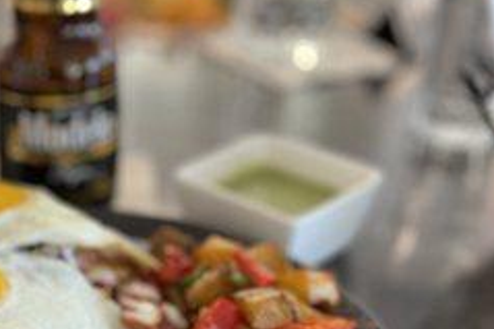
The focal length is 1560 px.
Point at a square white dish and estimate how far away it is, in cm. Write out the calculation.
Pixel: (267, 220)
Endpoints: (178, 183), (368, 207)
Apparent size = √((368 − 178)² + (207 − 183)²) = 192 px
Actual size ≈ 9.6 cm
Depth = focal length × actual size / apparent size = 1560 × 9.6 / 192 = 78.0 cm
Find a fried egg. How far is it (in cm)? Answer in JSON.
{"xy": [5, 313], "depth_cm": 63.3}
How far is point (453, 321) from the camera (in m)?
0.749
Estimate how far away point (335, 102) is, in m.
1.015
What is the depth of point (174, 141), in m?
0.971
